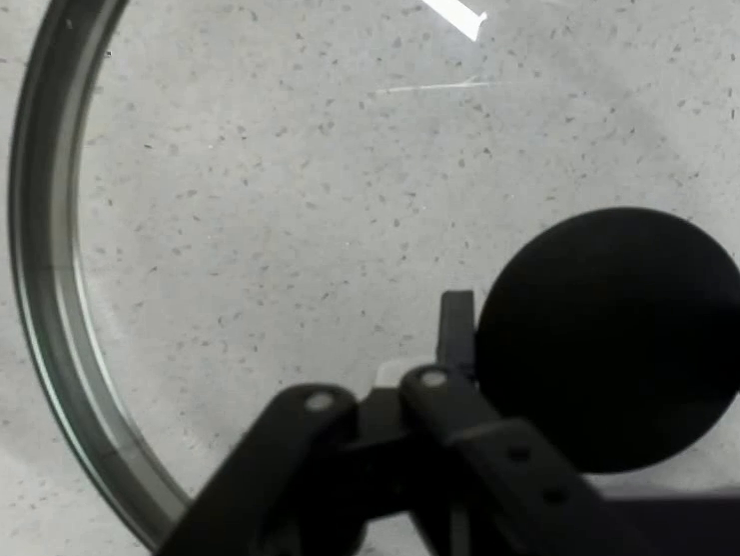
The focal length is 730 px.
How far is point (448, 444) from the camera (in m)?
0.10
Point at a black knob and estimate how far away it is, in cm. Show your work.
Pixel: (613, 248)
Edges: (512, 257), (725, 410)
Size in the image = sqrt((725 - 512)^2 + (410 - 257)^2) = 262 px
True size: about 5.5 cm
Distance from the camera = focal length * true size / size in the image = 730 * 5.5 / 262 = 15.3 cm
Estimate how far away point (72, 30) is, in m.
0.17
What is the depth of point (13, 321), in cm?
28.7
